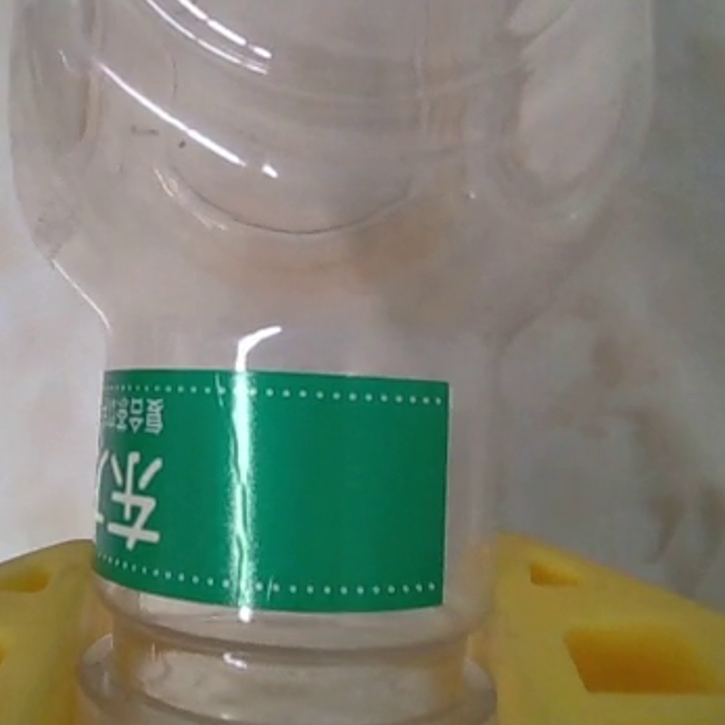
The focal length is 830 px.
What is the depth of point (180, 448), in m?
0.07
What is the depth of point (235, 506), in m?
0.07
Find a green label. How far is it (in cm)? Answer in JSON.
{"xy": [253, 487], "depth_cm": 7.0}
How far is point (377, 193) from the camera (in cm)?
17.6
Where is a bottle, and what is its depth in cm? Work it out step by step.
Pixel: (333, 80)
Endpoints: (57, 263), (569, 263)
Size in pixels = 569 - 57 = 512 px
Physical size ≈ 11.0 cm
Distance from the camera = focal length × physical size / size in pixels = 830 × 11.0 / 512 = 17.8 cm
